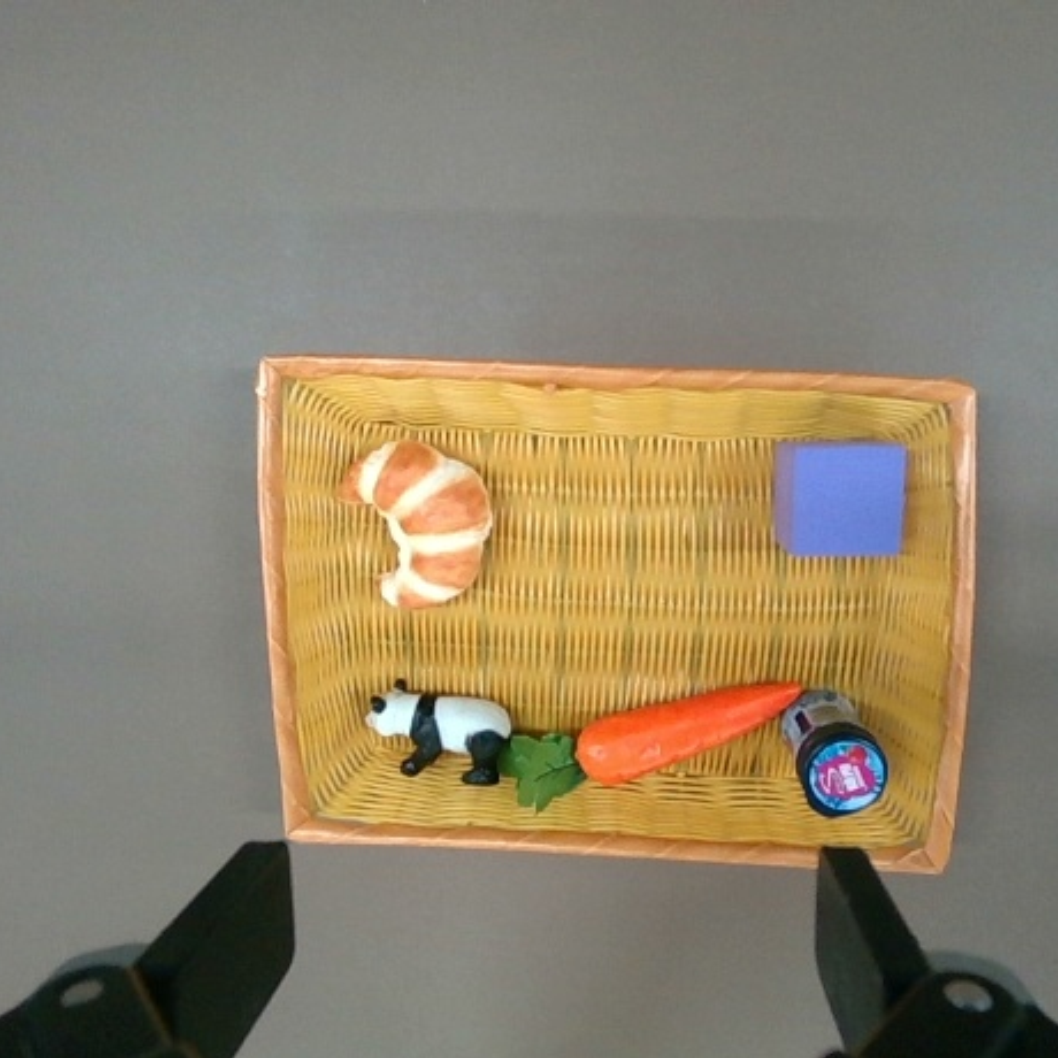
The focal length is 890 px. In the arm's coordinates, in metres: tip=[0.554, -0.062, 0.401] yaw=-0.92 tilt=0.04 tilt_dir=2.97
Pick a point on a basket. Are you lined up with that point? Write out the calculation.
Basket: pixel (635, 585)
Where the gripper would land: (613, 586)
Gap right in the picture ≈ 0.014 m
Gap up in the picture ≈ 0.000 m
Picture right, in the arm's axes = (cos(yaw), sin(yaw)) = (cos(-0.92), sin(-0.92)) = (0.606, -0.796)
Picture up, in the arm's axes = (-sin(yaw), cos(yaw)) = (0.796, 0.606)
Move = gap right * picture right + gap up * picture up = 0.014 * (0.606, -0.796) + 0.000 * (0.796, 0.606) = (0.008, -0.011) m
Target = tip + move = (0.554, -0.062) + (0.008, -0.011) = (0.562, -0.073) m
Distance to move = sqrt(0.008^2 + (-0.011)^2) = 0.014 m
Lined up (within 0.02 m)? 0.014 < 0.02, so yes
